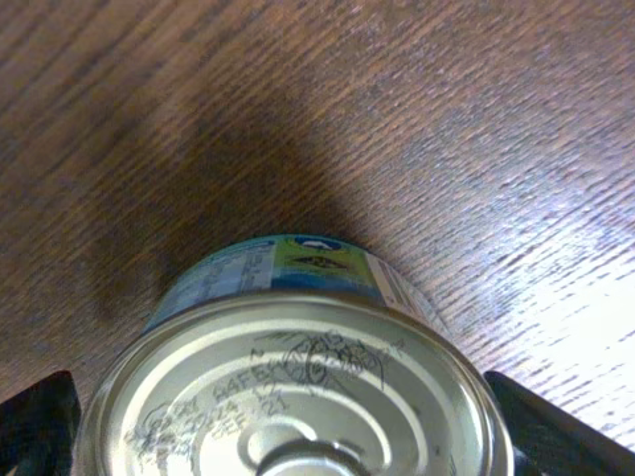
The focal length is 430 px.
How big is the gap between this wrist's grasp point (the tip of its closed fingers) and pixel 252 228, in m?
0.037

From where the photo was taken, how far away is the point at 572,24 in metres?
0.085

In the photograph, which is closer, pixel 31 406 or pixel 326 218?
pixel 31 406

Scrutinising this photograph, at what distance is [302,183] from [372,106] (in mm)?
21

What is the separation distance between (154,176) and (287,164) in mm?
29

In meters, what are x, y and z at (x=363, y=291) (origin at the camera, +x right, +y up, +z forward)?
(0.007, -0.008, 0.069)

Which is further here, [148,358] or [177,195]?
[177,195]

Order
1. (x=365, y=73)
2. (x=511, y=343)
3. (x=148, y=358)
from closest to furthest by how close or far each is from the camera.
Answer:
(x=148, y=358), (x=365, y=73), (x=511, y=343)

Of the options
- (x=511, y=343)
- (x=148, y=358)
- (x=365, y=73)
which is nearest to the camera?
(x=148, y=358)

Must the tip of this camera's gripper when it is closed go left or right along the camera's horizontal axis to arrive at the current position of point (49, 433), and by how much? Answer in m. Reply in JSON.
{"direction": "left", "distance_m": 0.036}

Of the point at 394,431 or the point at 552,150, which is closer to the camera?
the point at 394,431

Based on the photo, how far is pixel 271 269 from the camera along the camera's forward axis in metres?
0.073

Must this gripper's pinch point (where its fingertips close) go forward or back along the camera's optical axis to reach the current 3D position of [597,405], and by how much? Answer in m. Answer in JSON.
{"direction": "forward", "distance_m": 0.019}

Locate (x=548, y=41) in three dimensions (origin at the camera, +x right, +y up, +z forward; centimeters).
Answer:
(4.4, 3.8, 8.6)

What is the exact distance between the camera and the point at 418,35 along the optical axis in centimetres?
8.4

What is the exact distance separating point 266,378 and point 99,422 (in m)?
0.029

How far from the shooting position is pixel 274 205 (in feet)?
0.308

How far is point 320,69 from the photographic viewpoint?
85mm

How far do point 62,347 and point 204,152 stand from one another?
62 millimetres

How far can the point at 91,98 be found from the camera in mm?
85

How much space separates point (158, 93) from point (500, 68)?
0.069 meters

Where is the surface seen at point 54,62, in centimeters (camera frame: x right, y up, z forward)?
(-5.3, 3.6, 8.2)

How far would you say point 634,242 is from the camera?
0.329 feet

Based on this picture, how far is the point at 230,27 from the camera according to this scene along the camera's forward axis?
0.082m

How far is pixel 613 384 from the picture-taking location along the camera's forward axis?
0.112m

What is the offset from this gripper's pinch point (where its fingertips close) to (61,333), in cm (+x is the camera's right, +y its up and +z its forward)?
(-5.5, 1.1, 0.7)
